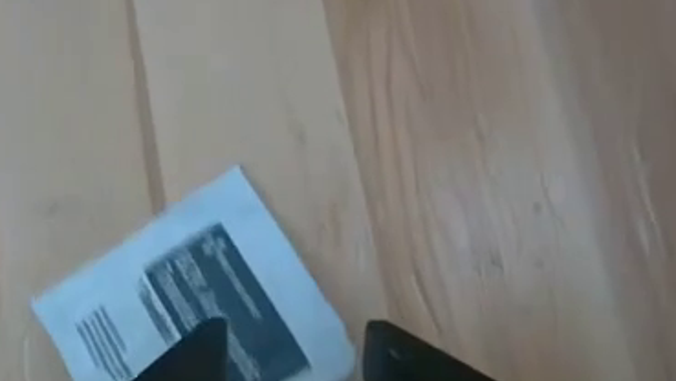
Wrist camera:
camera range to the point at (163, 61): 13.5 cm
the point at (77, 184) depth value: 12.9 cm
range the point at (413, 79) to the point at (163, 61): 5.6 cm
